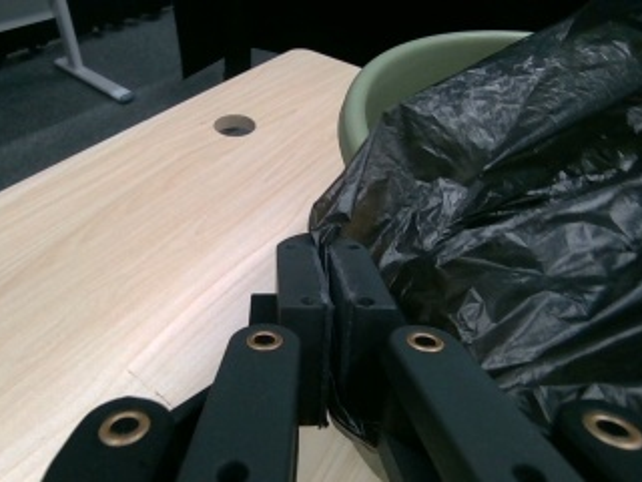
Operator: quick check: the spot at 121,342 or the spot at 404,195 closer to cam? Return JSON.
Robot: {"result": "spot at 404,195"}
Operator: How much is the distance from the spot at 151,41 to the spot at 552,450? (in cm) Return JSON.
Robot: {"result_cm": 252.1}
Operator: Who's farther from the camera here, the spot at 151,41 or the spot at 322,322? Return JSON.
Robot: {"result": "spot at 151,41"}
